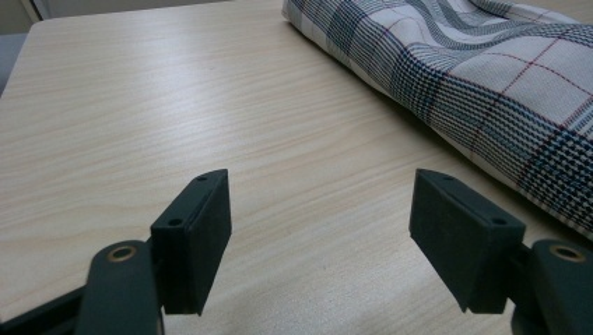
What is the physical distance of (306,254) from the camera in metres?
0.136

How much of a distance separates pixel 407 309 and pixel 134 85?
24.3 cm

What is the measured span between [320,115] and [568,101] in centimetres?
13.1

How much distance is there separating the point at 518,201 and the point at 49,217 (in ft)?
0.782

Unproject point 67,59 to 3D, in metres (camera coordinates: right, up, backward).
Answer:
(-0.207, 0.099, -0.272)

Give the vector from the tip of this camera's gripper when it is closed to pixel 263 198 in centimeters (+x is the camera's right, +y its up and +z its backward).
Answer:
(-2.6, -0.9, -4.5)

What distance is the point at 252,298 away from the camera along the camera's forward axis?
122mm

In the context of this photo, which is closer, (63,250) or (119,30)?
(63,250)

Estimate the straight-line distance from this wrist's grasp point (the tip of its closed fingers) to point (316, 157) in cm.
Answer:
7.0

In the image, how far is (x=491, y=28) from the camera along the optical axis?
26.5 centimetres

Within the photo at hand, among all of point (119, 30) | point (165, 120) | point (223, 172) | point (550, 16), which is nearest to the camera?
point (223, 172)

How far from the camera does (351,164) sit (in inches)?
7.03

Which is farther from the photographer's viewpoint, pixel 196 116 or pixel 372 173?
pixel 196 116

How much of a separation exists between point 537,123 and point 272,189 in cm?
13.0

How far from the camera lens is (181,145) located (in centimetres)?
18.6

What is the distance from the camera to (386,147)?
0.191m

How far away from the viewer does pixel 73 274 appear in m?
0.126

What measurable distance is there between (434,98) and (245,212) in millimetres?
123

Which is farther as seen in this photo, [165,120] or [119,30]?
[119,30]

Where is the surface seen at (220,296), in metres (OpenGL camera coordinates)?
(-0.030, -0.052, -0.121)

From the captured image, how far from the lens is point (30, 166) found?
0.168m

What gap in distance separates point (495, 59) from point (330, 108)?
103 millimetres

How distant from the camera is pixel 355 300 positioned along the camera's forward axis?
0.121 meters

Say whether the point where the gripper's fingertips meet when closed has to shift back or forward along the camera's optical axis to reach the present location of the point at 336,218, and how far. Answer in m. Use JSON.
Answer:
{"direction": "forward", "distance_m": 0.036}

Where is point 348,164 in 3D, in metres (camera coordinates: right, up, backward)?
(0.031, 0.002, -0.179)

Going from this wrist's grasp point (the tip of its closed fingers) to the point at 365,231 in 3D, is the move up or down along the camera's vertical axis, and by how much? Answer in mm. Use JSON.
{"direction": "down", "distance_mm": 23}

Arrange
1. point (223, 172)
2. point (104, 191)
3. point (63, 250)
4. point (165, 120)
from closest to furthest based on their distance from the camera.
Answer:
point (223, 172)
point (63, 250)
point (104, 191)
point (165, 120)
